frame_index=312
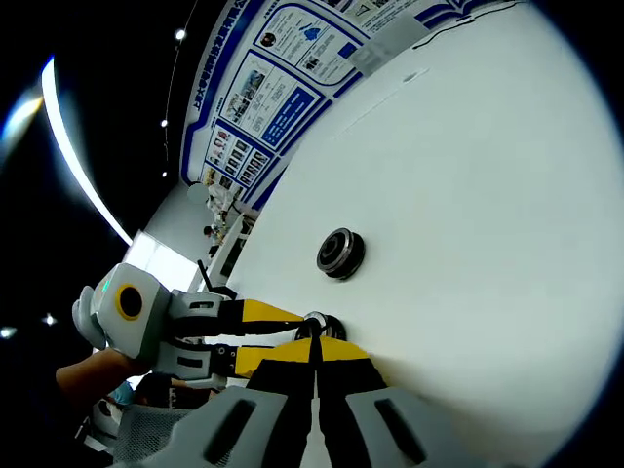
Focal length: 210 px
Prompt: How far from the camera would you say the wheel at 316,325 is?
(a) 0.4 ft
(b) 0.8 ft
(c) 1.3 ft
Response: (a)

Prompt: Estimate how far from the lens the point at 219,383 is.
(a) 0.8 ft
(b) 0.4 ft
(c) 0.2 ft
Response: (b)

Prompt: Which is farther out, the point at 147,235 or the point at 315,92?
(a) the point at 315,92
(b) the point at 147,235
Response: (b)

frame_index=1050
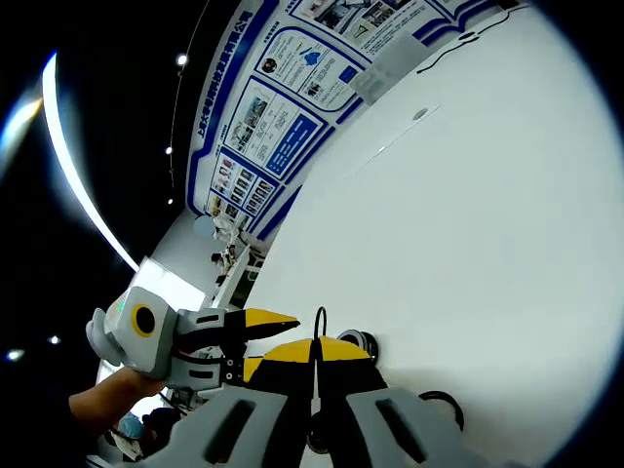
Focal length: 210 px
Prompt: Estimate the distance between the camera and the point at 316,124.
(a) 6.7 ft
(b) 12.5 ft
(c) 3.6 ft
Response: (a)

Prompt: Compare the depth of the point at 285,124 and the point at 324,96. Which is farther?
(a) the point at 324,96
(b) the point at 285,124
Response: (b)

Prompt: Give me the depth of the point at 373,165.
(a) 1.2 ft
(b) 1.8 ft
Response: (a)

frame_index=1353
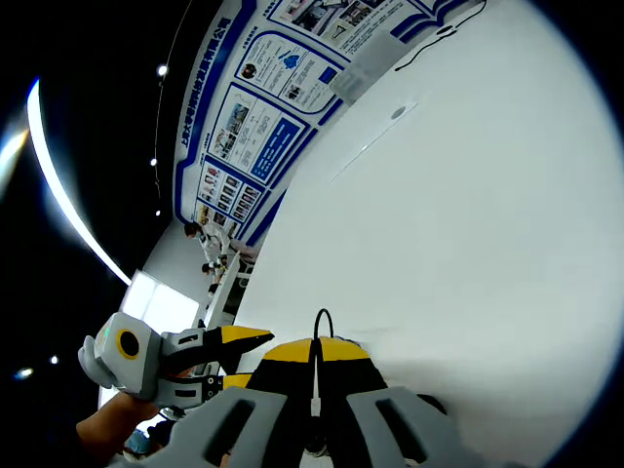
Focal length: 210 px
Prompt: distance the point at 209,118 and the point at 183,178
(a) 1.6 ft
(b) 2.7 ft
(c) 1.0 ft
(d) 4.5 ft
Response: (d)

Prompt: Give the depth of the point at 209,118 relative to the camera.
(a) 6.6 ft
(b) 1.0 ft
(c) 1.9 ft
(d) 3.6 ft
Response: (a)

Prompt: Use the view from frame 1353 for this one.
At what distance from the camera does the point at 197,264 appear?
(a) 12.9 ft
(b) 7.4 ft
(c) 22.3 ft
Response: (a)

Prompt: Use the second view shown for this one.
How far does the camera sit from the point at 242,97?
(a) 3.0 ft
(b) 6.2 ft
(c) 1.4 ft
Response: (b)

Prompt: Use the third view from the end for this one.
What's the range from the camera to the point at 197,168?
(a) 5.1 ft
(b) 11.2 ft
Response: (b)

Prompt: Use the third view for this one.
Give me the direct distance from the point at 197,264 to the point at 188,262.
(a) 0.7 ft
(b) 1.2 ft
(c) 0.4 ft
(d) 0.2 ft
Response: (a)

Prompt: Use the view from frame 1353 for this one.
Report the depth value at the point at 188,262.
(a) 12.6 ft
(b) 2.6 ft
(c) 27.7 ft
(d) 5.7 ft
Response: (a)

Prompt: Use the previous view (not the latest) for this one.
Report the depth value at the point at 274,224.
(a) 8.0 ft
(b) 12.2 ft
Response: (b)

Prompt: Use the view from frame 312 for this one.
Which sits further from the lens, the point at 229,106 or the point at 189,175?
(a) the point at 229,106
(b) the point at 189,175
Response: (b)

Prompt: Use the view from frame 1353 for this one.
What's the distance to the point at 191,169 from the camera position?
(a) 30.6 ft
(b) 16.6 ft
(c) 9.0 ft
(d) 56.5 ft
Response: (c)

